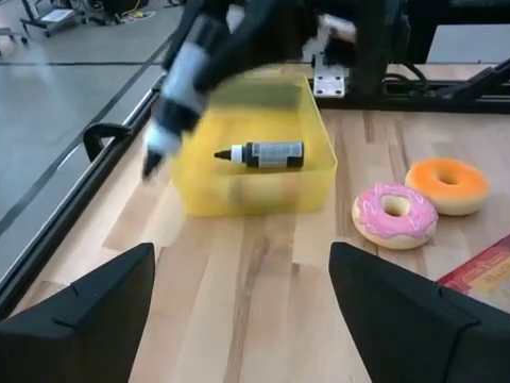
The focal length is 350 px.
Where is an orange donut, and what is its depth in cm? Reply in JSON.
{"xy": [445, 179], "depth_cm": 39.5}
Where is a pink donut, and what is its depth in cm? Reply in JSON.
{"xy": [393, 212], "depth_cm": 37.6}
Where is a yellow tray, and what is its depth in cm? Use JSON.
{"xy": [264, 111], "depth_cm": 58.8}
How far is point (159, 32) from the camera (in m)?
3.68
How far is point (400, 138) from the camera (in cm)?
50.0
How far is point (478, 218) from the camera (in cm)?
37.8
